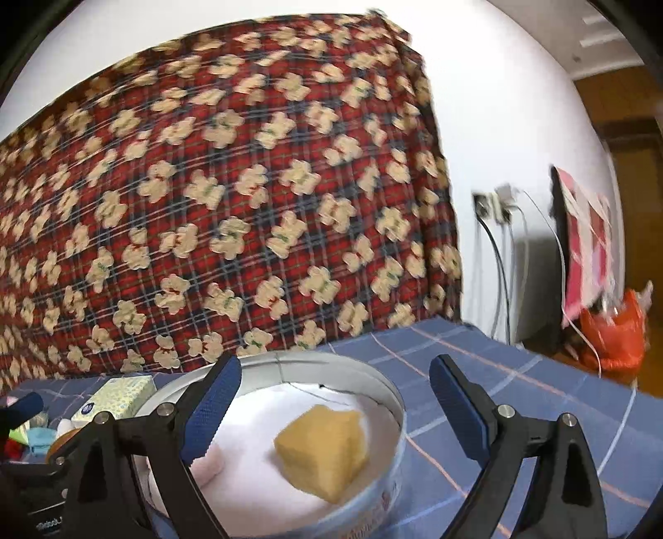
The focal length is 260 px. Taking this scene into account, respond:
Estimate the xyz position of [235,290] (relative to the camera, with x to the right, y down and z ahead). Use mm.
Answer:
(-179, 8, 439)

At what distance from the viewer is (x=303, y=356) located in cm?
32.7

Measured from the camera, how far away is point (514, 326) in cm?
67.6

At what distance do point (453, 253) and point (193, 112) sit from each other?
62.3 cm

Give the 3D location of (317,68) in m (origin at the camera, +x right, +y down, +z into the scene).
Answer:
(-0.039, -0.489, 0.417)

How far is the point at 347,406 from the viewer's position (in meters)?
0.278

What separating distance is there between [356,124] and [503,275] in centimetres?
56.3

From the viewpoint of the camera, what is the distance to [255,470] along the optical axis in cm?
18.3

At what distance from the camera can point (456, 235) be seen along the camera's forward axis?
0.528 meters

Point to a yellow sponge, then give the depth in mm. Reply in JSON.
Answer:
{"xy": [320, 452], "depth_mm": 142}

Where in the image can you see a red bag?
[613,336]

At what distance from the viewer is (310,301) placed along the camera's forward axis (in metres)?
0.483

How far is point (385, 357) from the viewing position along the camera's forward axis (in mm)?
418

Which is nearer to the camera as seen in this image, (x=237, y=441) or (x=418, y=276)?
(x=237, y=441)

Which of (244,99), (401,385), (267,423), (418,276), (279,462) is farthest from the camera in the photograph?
(418,276)

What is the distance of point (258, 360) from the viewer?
1.074 feet

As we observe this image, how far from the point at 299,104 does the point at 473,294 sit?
62.7cm

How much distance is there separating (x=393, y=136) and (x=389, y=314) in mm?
403

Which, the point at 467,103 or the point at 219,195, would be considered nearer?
the point at 219,195
